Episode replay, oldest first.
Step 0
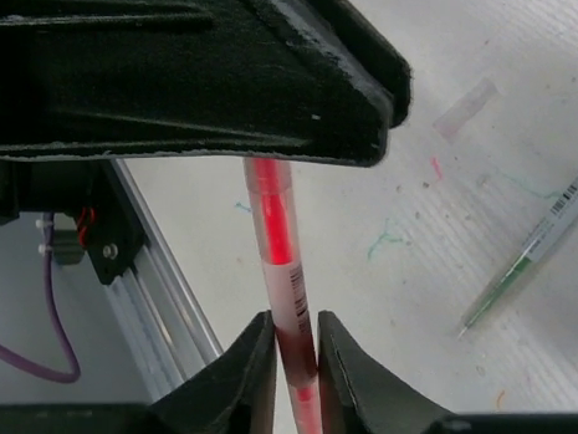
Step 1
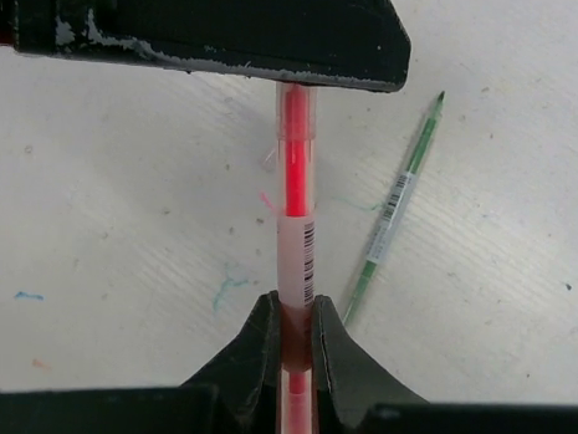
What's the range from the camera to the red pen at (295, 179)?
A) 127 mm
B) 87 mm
A) 127 mm
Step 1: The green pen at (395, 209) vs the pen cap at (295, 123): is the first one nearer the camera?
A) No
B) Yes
A) No
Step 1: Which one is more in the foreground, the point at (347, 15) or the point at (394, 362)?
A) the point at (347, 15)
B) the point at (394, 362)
A) the point at (347, 15)
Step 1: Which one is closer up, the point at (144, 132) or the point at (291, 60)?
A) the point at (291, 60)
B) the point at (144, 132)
A) the point at (291, 60)
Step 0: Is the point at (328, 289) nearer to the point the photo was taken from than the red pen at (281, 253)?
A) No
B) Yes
A) No
